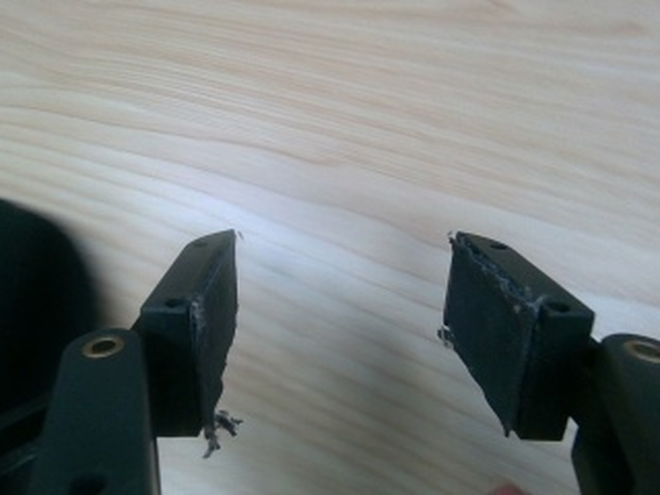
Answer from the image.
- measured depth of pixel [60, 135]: 6.5 in
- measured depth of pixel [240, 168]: 6.1 in
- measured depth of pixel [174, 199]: 5.9 in
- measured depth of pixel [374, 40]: 7.1 in
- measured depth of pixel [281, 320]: 5.1 in
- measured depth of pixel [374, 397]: 4.7 in
